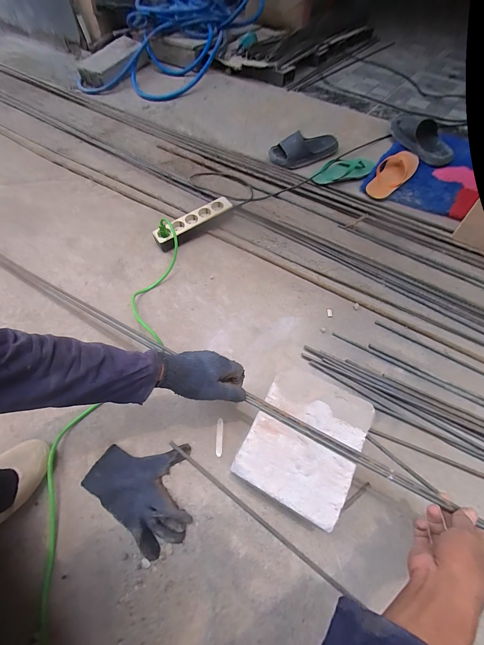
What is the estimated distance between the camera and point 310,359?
0.597 m

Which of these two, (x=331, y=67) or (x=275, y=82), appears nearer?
(x=275, y=82)

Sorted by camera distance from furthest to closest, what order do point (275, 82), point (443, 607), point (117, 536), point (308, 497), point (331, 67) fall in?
point (331, 67)
point (275, 82)
point (117, 536)
point (308, 497)
point (443, 607)

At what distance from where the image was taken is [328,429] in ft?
1.397

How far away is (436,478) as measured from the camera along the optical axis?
1.563ft

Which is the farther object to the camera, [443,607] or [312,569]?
[312,569]

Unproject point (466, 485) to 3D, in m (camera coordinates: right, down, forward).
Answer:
(0.393, 0.286, 0.471)

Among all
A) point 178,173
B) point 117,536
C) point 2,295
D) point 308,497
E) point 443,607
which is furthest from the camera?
point 178,173

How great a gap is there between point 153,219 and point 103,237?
0.156 metres

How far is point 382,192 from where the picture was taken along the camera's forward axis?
0.951 meters

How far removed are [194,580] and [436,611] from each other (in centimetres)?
31.7

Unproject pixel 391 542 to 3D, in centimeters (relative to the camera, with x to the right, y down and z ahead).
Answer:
(24.0, 35.3, 43.0)

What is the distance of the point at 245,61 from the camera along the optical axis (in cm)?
143.6

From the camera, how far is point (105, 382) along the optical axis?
13.29 inches

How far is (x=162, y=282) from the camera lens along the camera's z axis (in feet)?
2.315

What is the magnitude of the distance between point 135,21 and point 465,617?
2667 millimetres

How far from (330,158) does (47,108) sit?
153.9cm

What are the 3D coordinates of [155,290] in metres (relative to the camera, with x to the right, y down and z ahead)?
(-0.225, -0.084, 0.698)

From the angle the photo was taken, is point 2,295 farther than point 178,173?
No

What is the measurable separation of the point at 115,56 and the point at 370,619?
226.2cm

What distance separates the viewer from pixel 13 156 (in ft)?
3.550

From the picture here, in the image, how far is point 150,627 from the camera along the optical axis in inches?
14.83

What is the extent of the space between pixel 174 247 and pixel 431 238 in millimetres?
790
